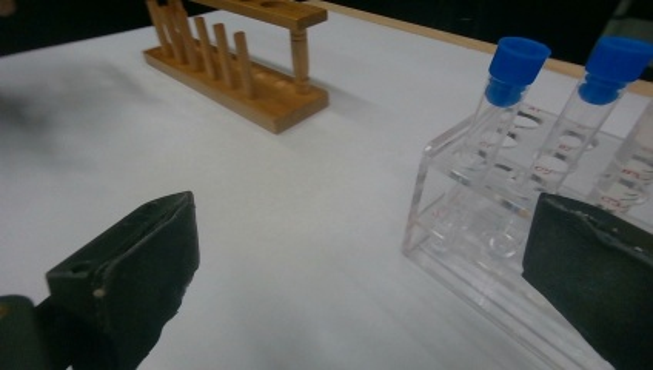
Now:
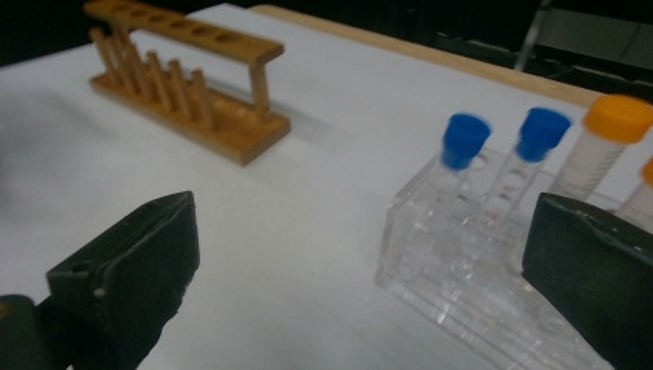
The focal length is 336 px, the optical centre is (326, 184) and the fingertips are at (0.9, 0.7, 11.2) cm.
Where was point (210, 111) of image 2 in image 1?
[250, 80]
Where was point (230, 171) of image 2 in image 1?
[263, 138]
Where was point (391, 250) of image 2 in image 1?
[421, 215]
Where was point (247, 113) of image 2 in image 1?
[286, 85]
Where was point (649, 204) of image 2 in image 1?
out of view
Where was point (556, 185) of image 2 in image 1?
[627, 148]
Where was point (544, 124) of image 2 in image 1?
[620, 48]
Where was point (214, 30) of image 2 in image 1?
out of view
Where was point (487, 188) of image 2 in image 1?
[538, 146]
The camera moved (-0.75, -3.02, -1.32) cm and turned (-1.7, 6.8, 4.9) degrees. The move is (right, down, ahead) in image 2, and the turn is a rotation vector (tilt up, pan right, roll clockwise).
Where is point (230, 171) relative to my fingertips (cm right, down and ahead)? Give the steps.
Match in image 1: (263, 138)
Lens distortion: small
Corrected for the turn = (263, 138) rotated by (1.7, -6.8, -4.9) degrees = (216, 134)
Shift in y = 134 - 171 = -37 px
Pixels from centre = 134 - 184 = -50 px
Depth = (focal length * move down - pixels from centre * move ahead) / shift = (336 * (-3.02) - (-50) * (-1.32)) / (-37) = (-1014.72 - 66) / (-37) = -1080.72 / (-37) = 29.2 cm
Right of the camera = (x - centre x) * depth / focal length = (230 - 326) * 29.2 / 336 = -8.3 cm
Down from the camera = (y - centre y) * depth / focal length = (171 - 184) * 29.2 / 336 = -1.1 cm
Offset = (right, down, depth) - fingertips = (-8.3, -1.1, 29.2) - (0.9, 0.7, 11.2) = (-9.2, -1.8, 18.0) cm
Would the fingertips close on that exact spot? no
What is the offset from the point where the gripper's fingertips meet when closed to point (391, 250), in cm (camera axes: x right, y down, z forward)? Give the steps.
Match in image 1: (421, 215)
Lens distortion: small
Corrected for the turn = (421, 215) rotated by (1.7, -6.8, -4.9) degrees = (381, 198)
Shift in y = 198 - 250 = -52 px
Pixels from centre = 198 - 184 = 14 px
Depth = (focal length * move down - pixels from centre * move ahead) / shift = (336 * (-3.02) - 14 * (-1.32)) / (-52) = (-1014.72 - (-18.48)) / (-52) = -996.24 / (-52) = 19.2 cm
Right of the camera = (x - centre x) * depth / focal length = (391 - 326) * 19.2 / 336 = 3.7 cm
Down from the camera = (y - centre y) * depth / focal length = (250 - 184) * 19.2 / 336 = 3.8 cm
Offset = (right, down, depth) - fingertips = (3.7, 3.8, 19.2) - (0.9, 0.7, 11.2) = (2.8, 3.1, 8.0) cm
Would the fingertips close on that exact spot? no
